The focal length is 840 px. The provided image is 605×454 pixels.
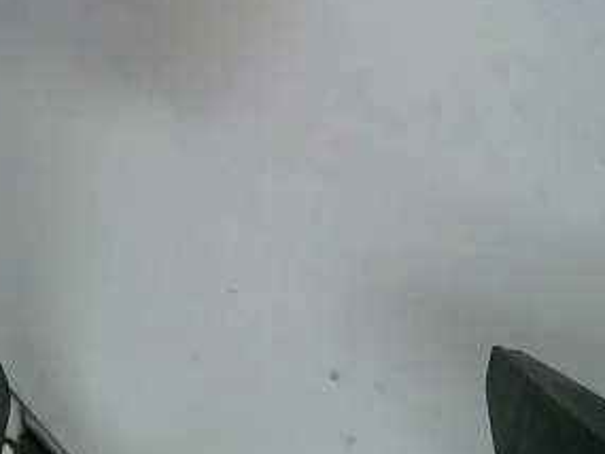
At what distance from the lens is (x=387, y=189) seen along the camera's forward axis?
10.99 inches

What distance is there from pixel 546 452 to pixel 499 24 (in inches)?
5.70

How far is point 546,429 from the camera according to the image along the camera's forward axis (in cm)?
11.9

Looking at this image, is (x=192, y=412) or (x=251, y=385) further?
(x=192, y=412)

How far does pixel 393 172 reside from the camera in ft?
0.904

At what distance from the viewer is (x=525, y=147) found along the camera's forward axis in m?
0.234

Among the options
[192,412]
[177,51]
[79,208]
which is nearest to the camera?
[177,51]

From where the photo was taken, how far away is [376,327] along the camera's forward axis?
29.8 cm

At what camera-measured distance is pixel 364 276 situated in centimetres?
29.8

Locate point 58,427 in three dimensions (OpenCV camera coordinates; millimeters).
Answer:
(-176, 144, 592)

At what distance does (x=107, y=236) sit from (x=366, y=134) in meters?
0.220

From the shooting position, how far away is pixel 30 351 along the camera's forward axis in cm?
60.2

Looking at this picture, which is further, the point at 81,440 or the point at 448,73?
the point at 81,440

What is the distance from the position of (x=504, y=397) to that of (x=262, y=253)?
21.0 cm

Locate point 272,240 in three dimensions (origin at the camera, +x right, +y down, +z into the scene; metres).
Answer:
(-0.012, 0.006, 0.337)

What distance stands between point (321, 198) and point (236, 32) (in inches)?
2.91

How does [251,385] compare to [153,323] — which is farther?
[153,323]

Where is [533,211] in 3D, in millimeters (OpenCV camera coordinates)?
(64, -4, 236)

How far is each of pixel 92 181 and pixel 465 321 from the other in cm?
26.0

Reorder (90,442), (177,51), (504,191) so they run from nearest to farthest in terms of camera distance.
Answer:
1. (504,191)
2. (177,51)
3. (90,442)

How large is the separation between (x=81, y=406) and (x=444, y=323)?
1.128 feet

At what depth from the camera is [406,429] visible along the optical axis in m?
0.298

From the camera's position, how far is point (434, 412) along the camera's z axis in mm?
284
